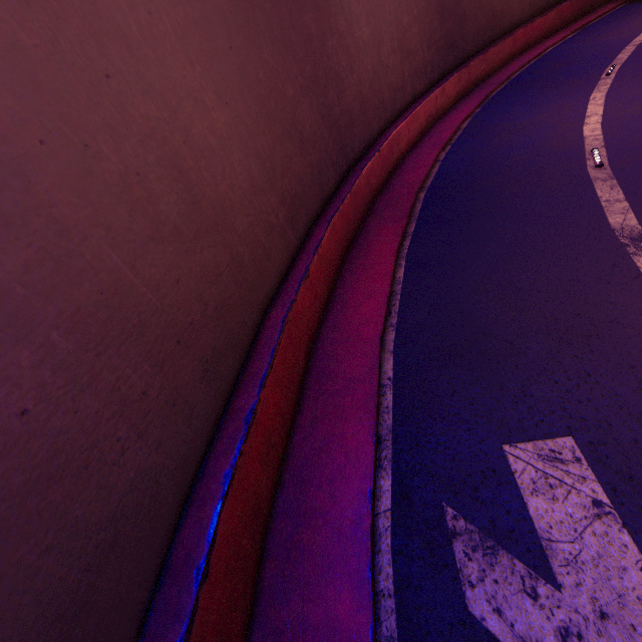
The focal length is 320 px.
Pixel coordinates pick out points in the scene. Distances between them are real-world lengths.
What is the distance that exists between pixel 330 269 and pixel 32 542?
7.58 metres

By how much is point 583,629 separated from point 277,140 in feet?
31.8

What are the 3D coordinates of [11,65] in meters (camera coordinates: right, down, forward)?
(-3.02, -2.49, 3.13)

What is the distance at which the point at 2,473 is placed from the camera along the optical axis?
8.64ft

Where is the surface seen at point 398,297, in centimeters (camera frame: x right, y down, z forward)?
(194, -59, 802)

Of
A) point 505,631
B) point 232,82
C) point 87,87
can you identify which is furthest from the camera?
point 232,82

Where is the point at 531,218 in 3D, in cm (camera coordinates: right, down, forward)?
(553, -271, 845)

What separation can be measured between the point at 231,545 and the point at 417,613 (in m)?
2.42

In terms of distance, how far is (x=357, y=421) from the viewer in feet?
19.0

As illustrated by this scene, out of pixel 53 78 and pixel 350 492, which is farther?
pixel 350 492

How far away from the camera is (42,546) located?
2785mm

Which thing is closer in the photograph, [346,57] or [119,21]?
[119,21]

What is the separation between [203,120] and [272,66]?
3.51 metres

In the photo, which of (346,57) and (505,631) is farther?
(346,57)

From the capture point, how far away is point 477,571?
3.91m

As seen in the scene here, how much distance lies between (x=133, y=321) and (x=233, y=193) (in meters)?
3.44

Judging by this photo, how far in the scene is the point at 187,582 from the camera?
3.63 m

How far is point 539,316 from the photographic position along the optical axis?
6.20m

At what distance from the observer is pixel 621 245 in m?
6.75

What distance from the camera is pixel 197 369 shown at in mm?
4871

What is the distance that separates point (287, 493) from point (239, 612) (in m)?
1.57

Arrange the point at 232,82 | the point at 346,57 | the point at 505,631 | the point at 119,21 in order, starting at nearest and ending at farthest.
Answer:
1. the point at 505,631
2. the point at 119,21
3. the point at 232,82
4. the point at 346,57

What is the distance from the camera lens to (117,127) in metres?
4.16
